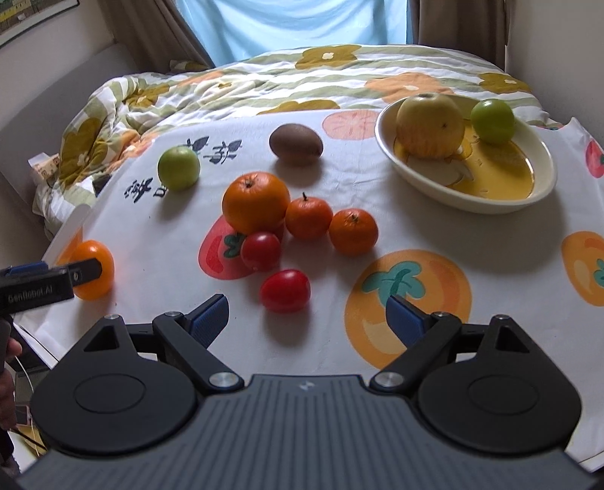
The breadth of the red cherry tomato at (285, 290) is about 3.6 centimeters.
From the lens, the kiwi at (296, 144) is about 27.9 centimeters away.
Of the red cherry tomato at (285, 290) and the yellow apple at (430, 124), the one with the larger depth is the yellow apple.
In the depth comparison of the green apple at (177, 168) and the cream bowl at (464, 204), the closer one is the cream bowl.
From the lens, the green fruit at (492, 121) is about 23.6 centimeters away.
